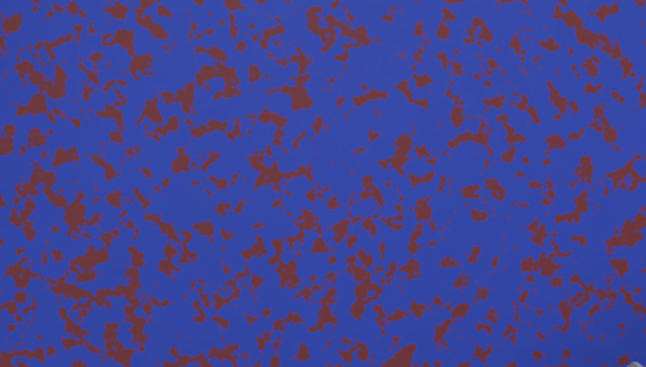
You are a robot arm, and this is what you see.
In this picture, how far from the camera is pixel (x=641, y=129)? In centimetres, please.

12

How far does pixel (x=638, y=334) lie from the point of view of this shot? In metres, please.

0.13

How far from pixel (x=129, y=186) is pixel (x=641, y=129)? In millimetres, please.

61

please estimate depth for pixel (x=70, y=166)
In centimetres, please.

13

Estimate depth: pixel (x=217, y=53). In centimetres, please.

12

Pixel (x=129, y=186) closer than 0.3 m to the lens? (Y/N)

Y.

